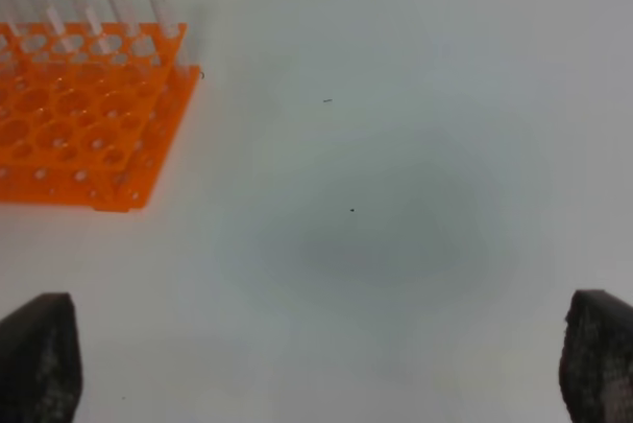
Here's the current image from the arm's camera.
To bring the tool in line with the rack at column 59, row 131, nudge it left.
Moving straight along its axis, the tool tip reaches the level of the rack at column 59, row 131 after 0.370 metres.
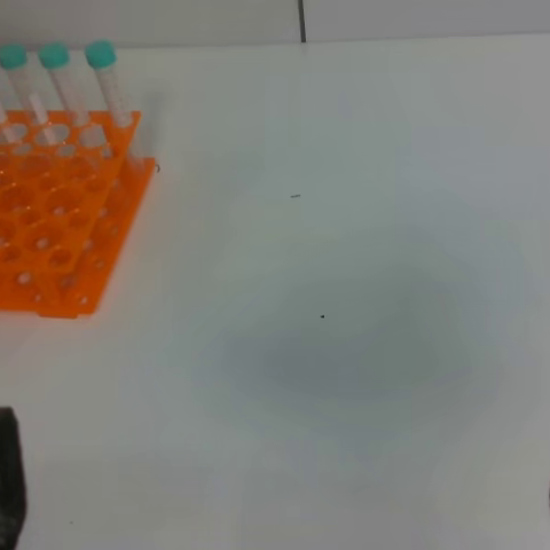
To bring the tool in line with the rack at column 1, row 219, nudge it left.
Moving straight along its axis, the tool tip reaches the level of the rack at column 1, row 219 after 0.374 metres.
